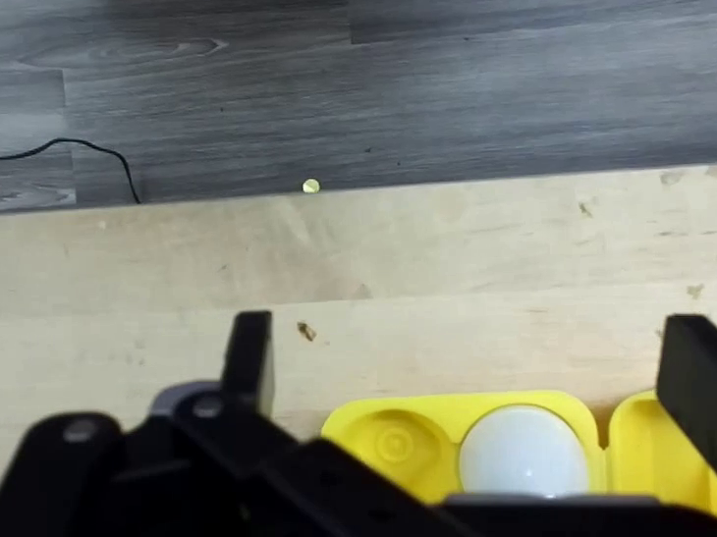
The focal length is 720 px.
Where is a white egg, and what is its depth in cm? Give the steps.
Pixel: (523, 458)
Opposite edges: (460, 451), (582, 451)
Apparent size = 582 - 460 = 122 px
Real size ≈ 4.3 cm
Depth = focal length · real size / apparent size = 720 · 4.3 / 122 = 25.4 cm
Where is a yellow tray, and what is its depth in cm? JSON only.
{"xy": [402, 432], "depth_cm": 29.6}
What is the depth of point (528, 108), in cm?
118.9
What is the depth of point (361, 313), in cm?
29.5
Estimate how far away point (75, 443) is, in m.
0.103
